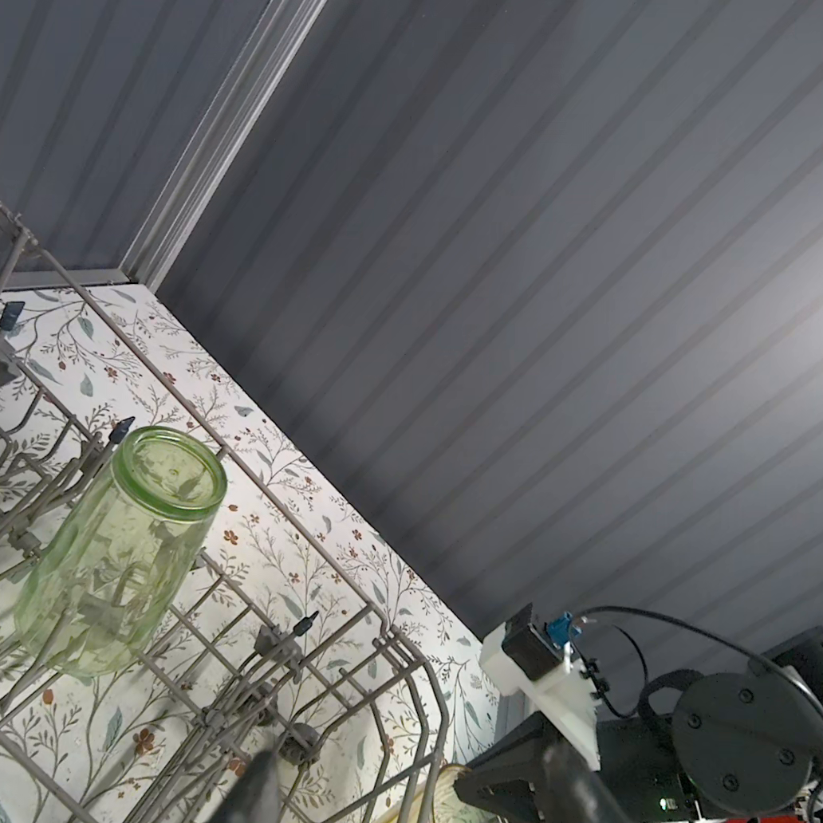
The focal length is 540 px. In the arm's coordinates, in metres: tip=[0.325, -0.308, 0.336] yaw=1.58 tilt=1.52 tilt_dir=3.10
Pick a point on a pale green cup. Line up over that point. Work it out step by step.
Pale green cup: at (119, 564)
Going straight down, the gripper lands: below the picture
Error right in the picture ≈ -0.059 m
Error up in the picture ≈ 0.169 m
Picture right, in the arm's axes = (cos(yaw), sin(yaw)) = (cos(1.58), sin(1.58)) = (-0.009, 1.000)
Picture up, in the arm's axes = (-sin(yaw), cos(yaw)) = (-1.000, -0.009)
Move = error right × picture right + error up × picture up = -0.059 × (-0.009, 1.000) + 0.169 × (-1.000, -0.009) = (-0.168, -0.061) m
Target = tip + move = (0.325, -0.308) + (-0.168, -0.061) = (0.157, -0.369) m
Length of the move = √((-0.168)² + (-0.061)²) = 0.179 m
Lined up before moving (within 0.02 m)? 0.179 ≥ 0.02, so no
